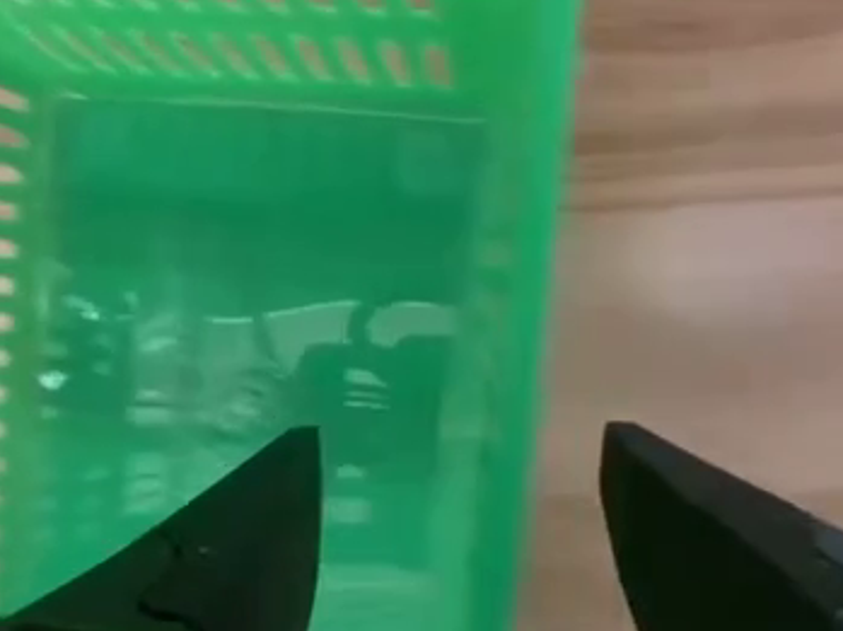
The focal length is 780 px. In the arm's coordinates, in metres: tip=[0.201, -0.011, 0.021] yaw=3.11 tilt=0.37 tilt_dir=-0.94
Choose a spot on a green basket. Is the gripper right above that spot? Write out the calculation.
Green basket: pixel (136, 129)
Spot straight below the gripper: (494, 409)
Gap right in the picture ≈ -0.071 m
Gap up in the picture ≈ 0.053 m
Picture right, in the arm's axes = (cos(yaw), sin(yaw)) = (cos(3.11), sin(3.11)) = (-1.000, 0.032)
Picture up, in the arm's axes = (-sin(yaw), cos(yaw)) = (-0.032, -1.000)
Move = gap right × picture right + gap up × picture up = -0.071 × (-1.000, 0.032) + 0.053 × (-0.032, -1.000) = (0.069, -0.055) m
Target = tip + move = (0.201, -0.011) + (0.069, -0.055) = (0.270, -0.066) m
Length of the move = √(0.069² + (-0.055)²) = 0.088 m
Lined up (within 0.02 m)? 0.088 ≥ 0.02, so no
